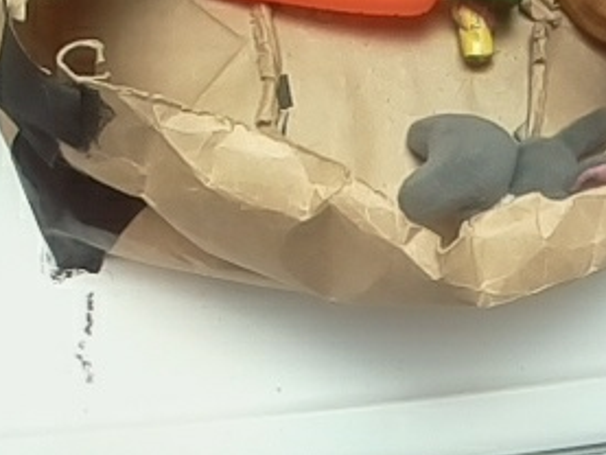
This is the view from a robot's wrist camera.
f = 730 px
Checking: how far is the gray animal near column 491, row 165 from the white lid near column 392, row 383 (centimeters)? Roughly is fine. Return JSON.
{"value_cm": 9}

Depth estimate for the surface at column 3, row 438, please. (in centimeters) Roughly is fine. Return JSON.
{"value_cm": 29}

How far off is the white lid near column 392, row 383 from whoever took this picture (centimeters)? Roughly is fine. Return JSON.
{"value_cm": 28}

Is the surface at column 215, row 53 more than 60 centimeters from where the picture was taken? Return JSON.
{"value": false}

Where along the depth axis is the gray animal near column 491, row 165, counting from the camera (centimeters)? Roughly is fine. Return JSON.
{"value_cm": 25}

